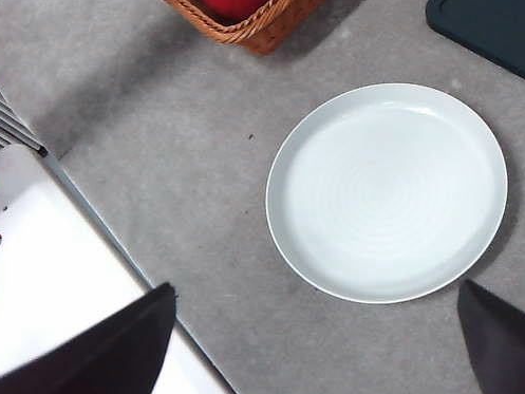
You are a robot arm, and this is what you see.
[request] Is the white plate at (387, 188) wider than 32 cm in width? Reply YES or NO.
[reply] NO
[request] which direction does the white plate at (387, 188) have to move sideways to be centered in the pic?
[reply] left
